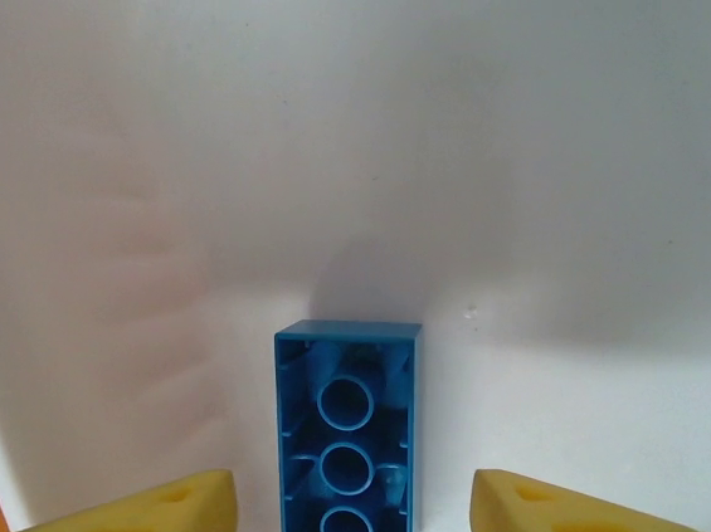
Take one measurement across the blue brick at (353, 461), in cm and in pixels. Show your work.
Physical size ~ 3.1 cm
Edges: (279, 461), (414, 462)
Size in pixels = sqrt((414 - 279)**2 + (462 - 461)**2) = 135 px
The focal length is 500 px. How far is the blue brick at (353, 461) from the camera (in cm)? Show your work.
Depth = focal length * physical size / size in pixels = 500 * 3.1 / 135 = 11.5 cm
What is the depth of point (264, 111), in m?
0.13
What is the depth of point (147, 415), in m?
0.12
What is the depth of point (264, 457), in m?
0.14
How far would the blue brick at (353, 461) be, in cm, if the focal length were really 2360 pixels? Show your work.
Depth = focal length * physical size / size in pixels = 2360 * 3.1 / 135 = 54.2 cm
